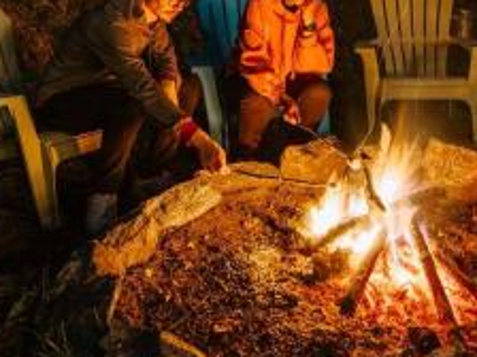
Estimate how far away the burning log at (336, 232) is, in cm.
304.5
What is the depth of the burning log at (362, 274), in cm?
278.9
